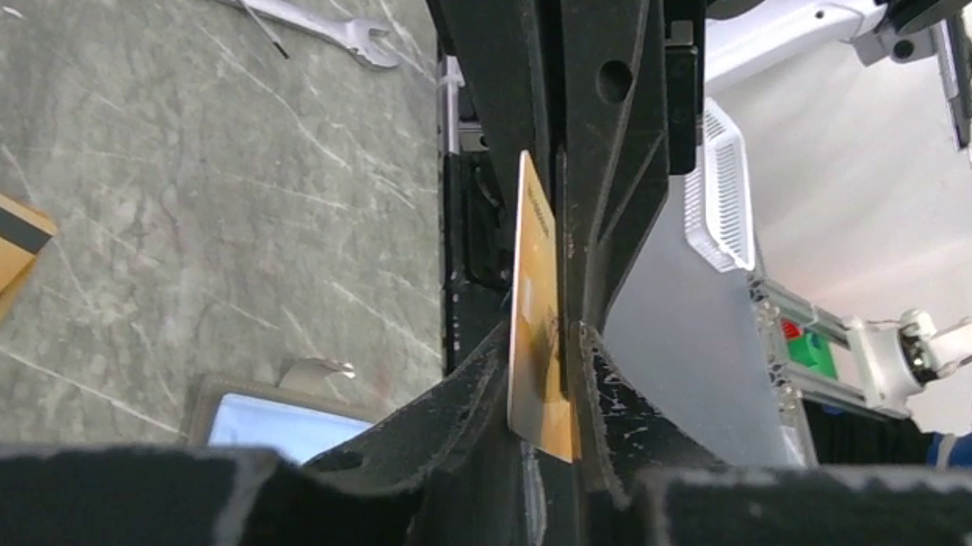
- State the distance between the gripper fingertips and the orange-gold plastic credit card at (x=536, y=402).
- 1.6 centimetres.
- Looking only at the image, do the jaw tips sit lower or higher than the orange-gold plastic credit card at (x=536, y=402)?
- Higher.
